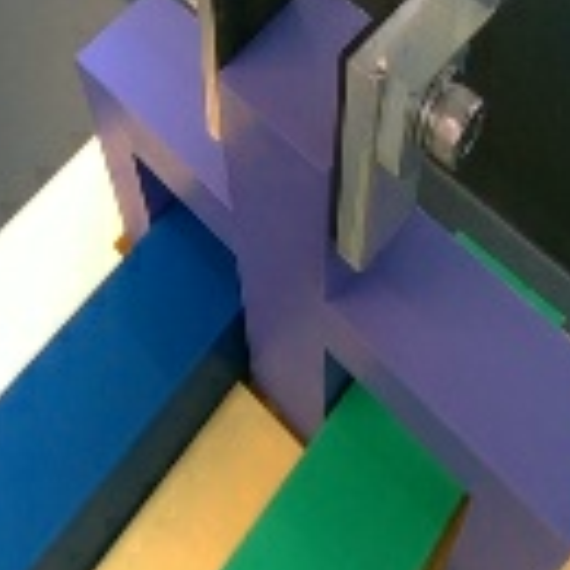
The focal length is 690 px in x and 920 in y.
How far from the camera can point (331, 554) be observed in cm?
17.1

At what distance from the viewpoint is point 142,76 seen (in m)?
0.20

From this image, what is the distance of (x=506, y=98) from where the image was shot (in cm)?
28.3

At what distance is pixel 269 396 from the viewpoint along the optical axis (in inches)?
8.76

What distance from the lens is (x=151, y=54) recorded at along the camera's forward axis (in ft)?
0.68

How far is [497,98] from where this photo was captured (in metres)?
0.28

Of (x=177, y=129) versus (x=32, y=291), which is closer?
(x=177, y=129)

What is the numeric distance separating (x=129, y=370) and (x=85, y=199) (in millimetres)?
79

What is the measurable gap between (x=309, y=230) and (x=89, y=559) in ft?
0.33

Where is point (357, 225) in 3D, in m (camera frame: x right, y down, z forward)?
(0.015, -0.009, 0.141)

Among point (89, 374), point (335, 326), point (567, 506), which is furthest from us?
point (89, 374)

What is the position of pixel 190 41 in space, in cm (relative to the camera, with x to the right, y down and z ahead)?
(-2.9, -5.5, 20.8)

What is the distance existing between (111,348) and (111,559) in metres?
0.05

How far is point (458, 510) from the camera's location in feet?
0.58

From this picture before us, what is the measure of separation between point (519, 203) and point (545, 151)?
0.03m

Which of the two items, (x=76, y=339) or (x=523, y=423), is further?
(x=76, y=339)

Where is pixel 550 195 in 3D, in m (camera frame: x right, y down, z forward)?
(0.112, -0.028, 0.291)

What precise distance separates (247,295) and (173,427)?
0.120 feet

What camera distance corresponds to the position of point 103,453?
0.601ft

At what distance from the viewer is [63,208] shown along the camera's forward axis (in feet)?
0.82

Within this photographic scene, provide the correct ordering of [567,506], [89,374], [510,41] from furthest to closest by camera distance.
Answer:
[510,41]
[89,374]
[567,506]

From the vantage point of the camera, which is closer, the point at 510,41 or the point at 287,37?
the point at 287,37

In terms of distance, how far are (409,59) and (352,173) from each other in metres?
0.02
